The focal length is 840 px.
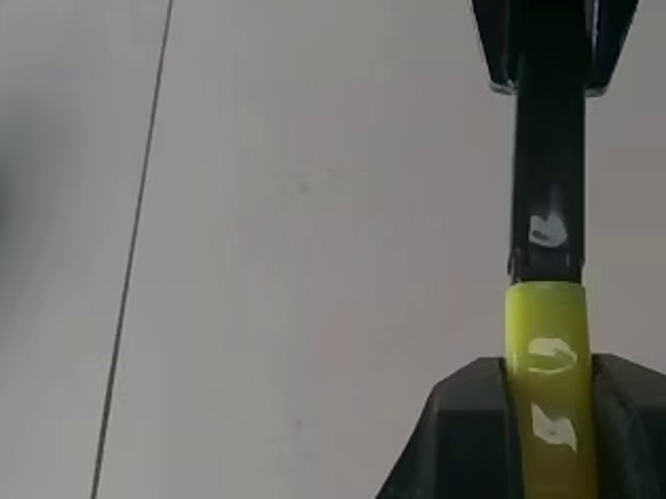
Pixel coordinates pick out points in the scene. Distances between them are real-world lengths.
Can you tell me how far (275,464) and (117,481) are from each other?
54 millimetres

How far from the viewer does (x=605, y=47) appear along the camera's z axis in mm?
98

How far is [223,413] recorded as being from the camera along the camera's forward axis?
0.241 meters

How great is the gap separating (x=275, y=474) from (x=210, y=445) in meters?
0.026

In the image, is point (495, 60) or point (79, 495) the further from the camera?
point (79, 495)

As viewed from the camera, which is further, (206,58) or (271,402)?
(206,58)

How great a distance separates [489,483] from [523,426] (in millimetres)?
21

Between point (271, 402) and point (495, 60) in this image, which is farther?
point (271, 402)

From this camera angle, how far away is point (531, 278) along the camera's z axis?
96mm

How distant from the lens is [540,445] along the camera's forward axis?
8.6cm

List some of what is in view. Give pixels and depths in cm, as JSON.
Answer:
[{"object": "yellow cap", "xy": [550, 447], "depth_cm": 8.5}]

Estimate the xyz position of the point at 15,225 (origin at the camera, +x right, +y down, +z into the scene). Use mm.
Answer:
(-122, -9, 348)

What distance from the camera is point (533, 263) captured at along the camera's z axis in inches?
3.79

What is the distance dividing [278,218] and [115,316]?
65mm

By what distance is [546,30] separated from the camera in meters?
0.099

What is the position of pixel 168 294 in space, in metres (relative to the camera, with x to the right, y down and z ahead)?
(-0.052, 0.015, 0.279)

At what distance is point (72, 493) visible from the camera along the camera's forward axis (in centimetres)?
25.3

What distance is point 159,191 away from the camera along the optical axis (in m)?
0.311
